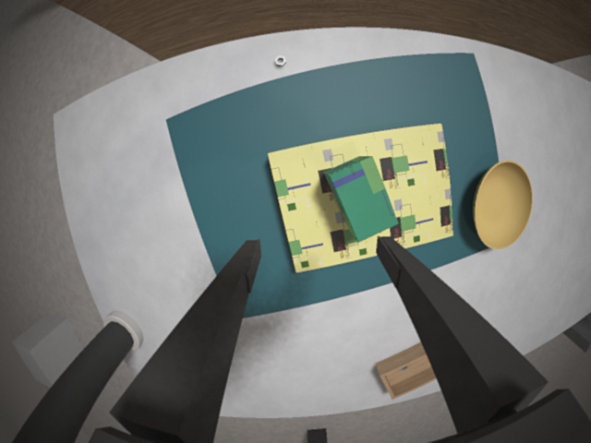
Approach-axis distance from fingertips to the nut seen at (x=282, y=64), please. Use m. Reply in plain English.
Counting only the direction the gripper points, the nut seen at (x=282, y=64) is ahead of the jaw tips by 0.195m.

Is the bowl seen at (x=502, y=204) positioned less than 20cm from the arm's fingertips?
No

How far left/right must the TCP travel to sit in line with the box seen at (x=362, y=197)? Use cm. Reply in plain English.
Relative to the jaws, the side-to-side position of the box seen at (x=362, y=197) is 4.9cm to the right.

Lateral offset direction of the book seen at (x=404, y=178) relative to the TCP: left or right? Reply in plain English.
To center on the book seen at (x=404, y=178), the arm must translate right.

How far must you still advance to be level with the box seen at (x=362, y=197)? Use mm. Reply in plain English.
In the gripper's forward direction, the gap from the tips to the box seen at (x=362, y=197) measures 97mm.

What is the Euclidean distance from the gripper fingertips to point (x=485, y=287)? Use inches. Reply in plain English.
From the end effector fingertips to point (x=485, y=287) it is 16.2in.

